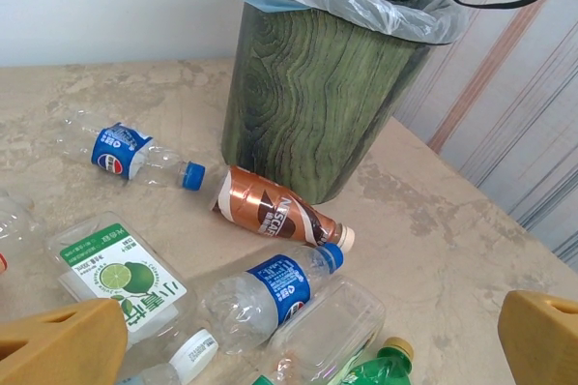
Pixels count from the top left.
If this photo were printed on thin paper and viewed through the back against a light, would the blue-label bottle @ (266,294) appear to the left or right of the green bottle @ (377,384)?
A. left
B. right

B.

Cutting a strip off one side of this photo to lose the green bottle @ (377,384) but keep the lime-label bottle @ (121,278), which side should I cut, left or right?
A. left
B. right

B.

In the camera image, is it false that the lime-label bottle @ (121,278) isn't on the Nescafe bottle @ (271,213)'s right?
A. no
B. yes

A.

